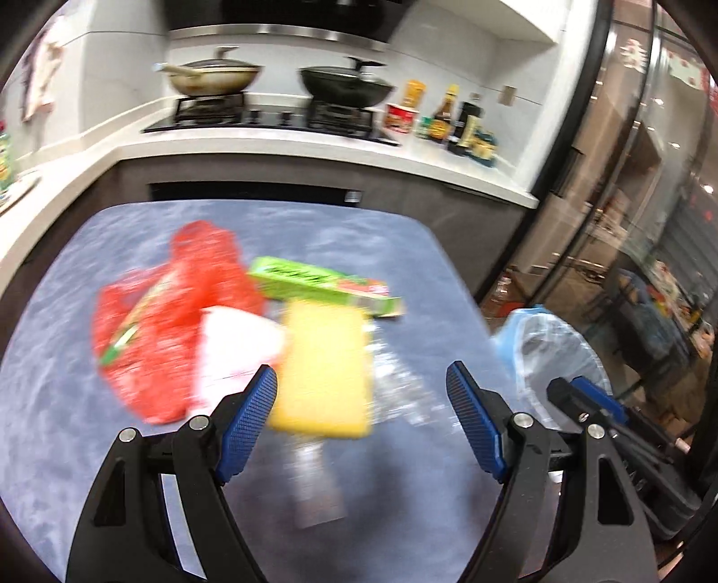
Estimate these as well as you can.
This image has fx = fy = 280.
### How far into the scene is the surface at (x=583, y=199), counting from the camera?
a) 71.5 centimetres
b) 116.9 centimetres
a

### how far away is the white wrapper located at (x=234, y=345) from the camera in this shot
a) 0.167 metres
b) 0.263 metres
a

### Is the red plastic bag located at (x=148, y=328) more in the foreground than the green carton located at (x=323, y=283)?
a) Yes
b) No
a

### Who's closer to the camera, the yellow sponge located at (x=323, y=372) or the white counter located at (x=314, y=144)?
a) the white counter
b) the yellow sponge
b

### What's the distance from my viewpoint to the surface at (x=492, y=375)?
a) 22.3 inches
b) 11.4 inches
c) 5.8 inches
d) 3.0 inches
b

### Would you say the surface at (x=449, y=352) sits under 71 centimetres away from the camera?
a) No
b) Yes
b

